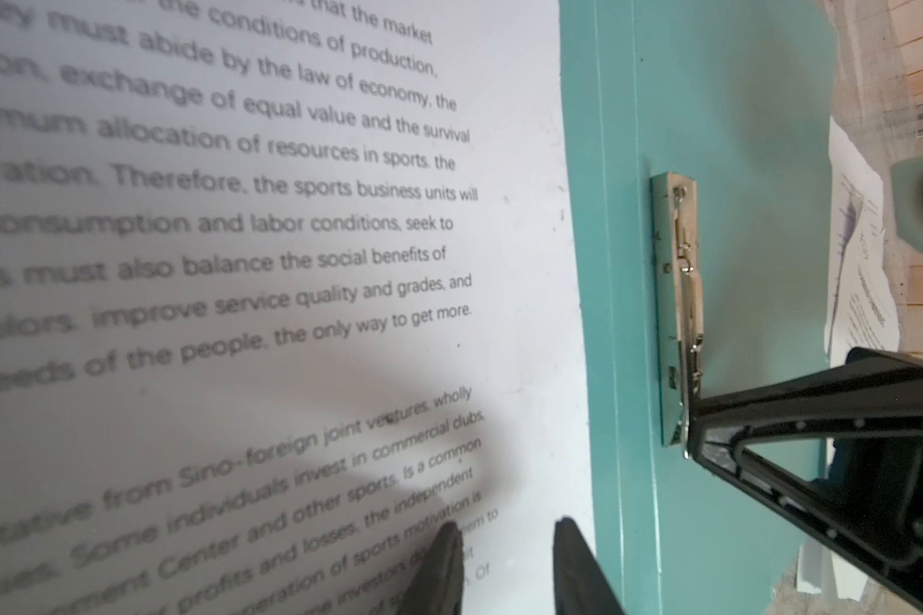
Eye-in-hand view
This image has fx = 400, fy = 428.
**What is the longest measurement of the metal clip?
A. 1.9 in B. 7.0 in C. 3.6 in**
C

